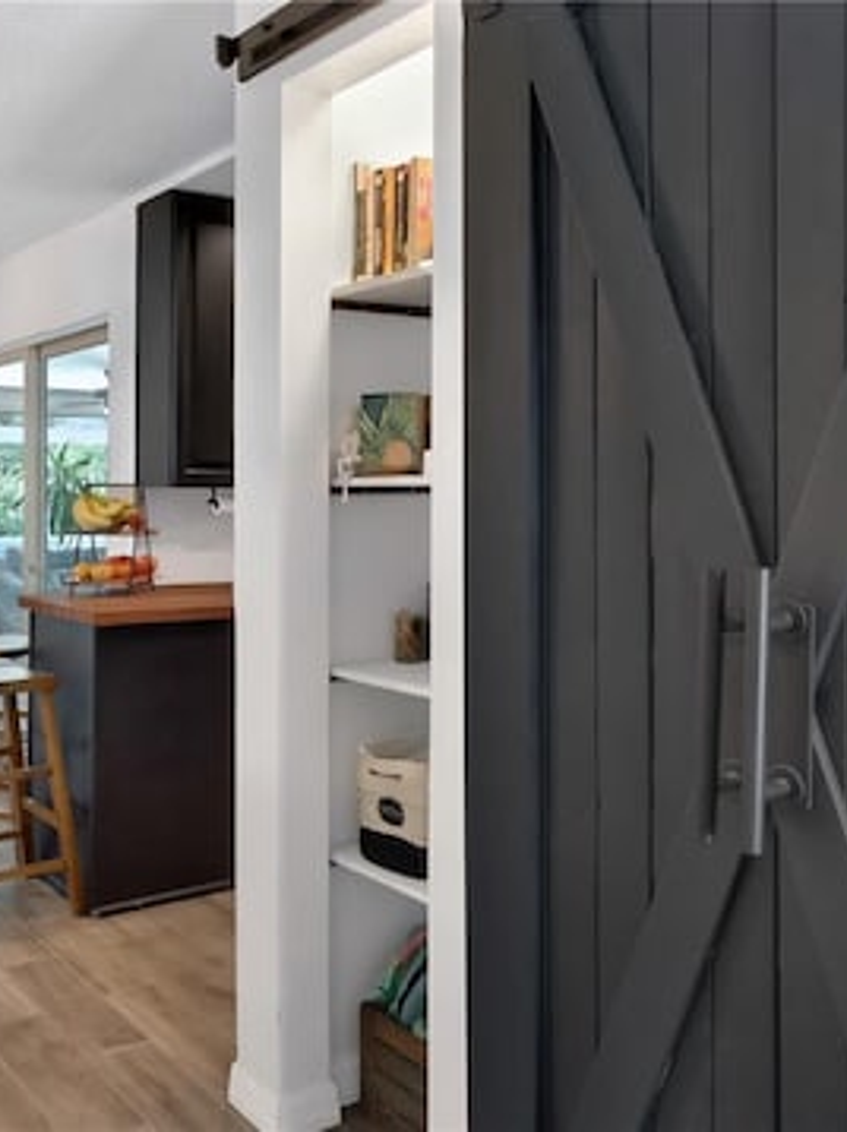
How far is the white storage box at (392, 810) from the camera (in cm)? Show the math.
Endpoints: (392, 739), (392, 873)
Real size ≈ 25.1 cm
Size in the image = 873 - 739 = 134 px
Focal length ≈ 1280 px
Distance = focal length · real size / size in the image = 1280 · 25.1 / 134 = 239.8 cm
